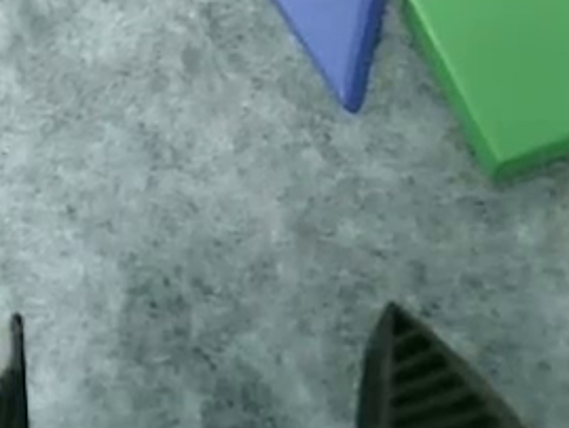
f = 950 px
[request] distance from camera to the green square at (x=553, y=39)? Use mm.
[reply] Approximately 165 mm
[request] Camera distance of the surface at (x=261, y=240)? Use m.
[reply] Approximately 0.166 m
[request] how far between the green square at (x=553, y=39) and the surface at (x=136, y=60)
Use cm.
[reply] Approximately 7.2 cm
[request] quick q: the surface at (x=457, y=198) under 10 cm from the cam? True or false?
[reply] False
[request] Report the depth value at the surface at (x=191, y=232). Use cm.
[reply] Approximately 16.7 cm
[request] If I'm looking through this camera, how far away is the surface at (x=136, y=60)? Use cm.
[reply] Approximately 17.8 cm
